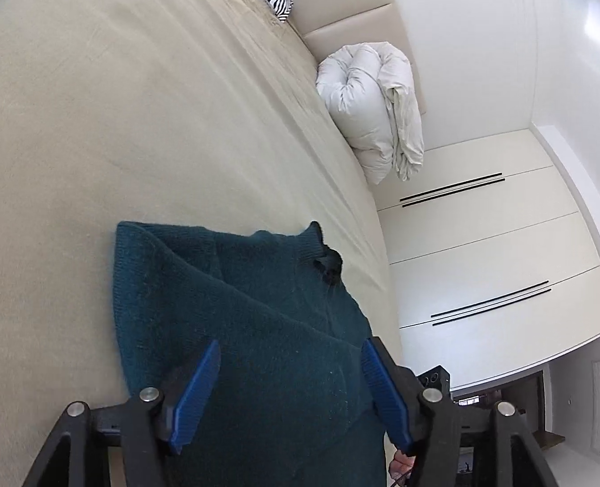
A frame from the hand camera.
Operator: What's the front-to-back distance from the point at (169,241) to the point at (273,93), relative to the camera? Tell me briefly.
Robot: Just about 27.8 cm.
Operator: What's the front-to-back distance from the point at (272,391) to the point at (409,257), relative to the camera? Tell me briefly.
Robot: Just about 190.3 cm.
Operator: Which of the two, the point at (144,188) or the point at (398,242), is further from the camera? Tell me briefly.
Robot: The point at (398,242) is deeper.
Operator: how far is the point at (273,93) from the point at (169,241) in real life
Tell me briefly.
Robot: That's roughly 37.2 cm.
Operator: Estimate the camera's range to the point at (240,365). Tell me briefly.
Robot: It's 14.3 cm away.
